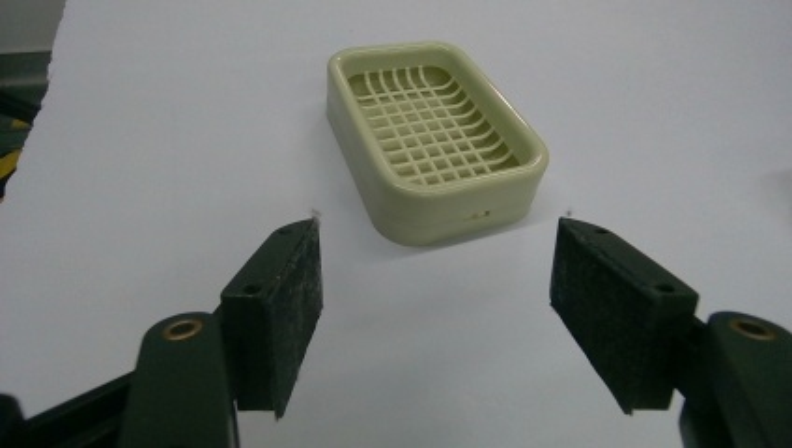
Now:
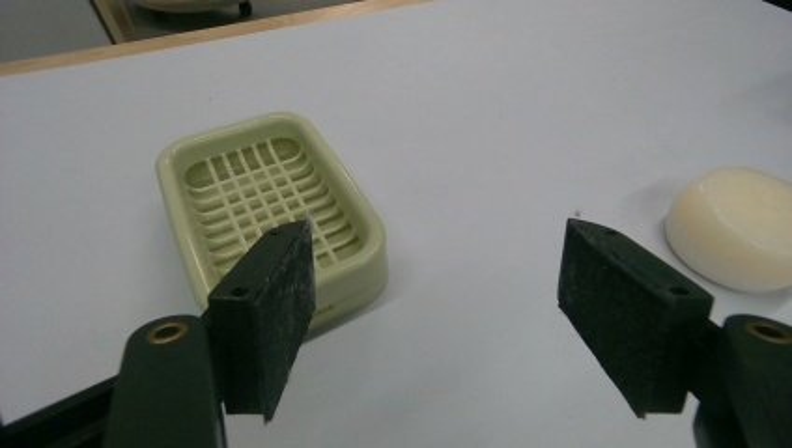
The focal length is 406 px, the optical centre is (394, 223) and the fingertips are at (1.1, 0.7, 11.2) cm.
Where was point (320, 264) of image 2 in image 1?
[474, 177]
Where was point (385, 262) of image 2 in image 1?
[538, 185]
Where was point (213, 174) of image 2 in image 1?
[370, 87]
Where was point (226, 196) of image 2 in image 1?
[385, 108]
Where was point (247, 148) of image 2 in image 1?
[401, 70]
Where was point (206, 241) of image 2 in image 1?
[377, 141]
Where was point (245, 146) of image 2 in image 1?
[400, 67]
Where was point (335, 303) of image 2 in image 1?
[491, 210]
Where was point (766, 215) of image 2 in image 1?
out of view
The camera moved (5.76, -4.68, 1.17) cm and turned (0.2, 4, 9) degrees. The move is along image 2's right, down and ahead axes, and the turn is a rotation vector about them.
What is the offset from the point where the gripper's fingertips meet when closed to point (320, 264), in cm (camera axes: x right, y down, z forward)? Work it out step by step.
Match in image 1: (474, 177)
Lens distortion: small
Without the rotation = (474, 177) rotated by (-0.2, -4, -9) degrees = (437, 169)
Shift in x = 437 - 320 = 117 px
Pixels from centre = 437 - 394 = 43 px
Depth = (focal length × move right - pixels from centre × move ahead) / shift = (406 × 5.76 - 43 × 1.17) / 117 = (2338.56 - 50.31) / 117 = 2288.25 / 117 = 19.6 cm
Right of the camera = (x - centre x) × depth / focal length = (320 - 394) × 19.6 / 406 = -3.6 cm
Down from the camera = (y - centre y) × depth / focal length = (264 - 223) × 19.6 / 406 = 2.0 cm
From the fingertips = (right, down, depth) - fingertips = (-3.6, 2.0, 19.6) - (1.1, 0.7, 11.2) = (-4.7, 1.3, 8.4) cm
Between the fingers? no
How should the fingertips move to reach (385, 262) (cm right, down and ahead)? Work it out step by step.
Match in image 1: (538, 185)
Lens distortion: small
Without the rotation = (538, 185) rotated by (-0.2, -4, -9) degrees = (500, 168)
Shift in x = 500 - 385 = 115 px
Pixels from centre = 500 - 394 = 106 px
Depth = (focal length × move right - pixels from centre × move ahead) / shift = (406 × 5.76 - 106 × 1.17) / 115 = (2338.56 - 124.02) / 115 = 2214.54 / 115 = 19.3 cm
Right of the camera = (x - centre x) × depth / focal length = (385 - 394) × 19.3 / 406 = -0.4 cm
Down from the camera = (y - centre y) × depth / focal length = (262 - 223) × 19.3 / 406 = 1.9 cm
From the fingertips = (right, down, depth) - fingertips = (-0.4, 1.9, 19.3) - (1.1, 0.7, 11.2) = (-1.5, 1.2, 8.1) cm
Between the fingers? no
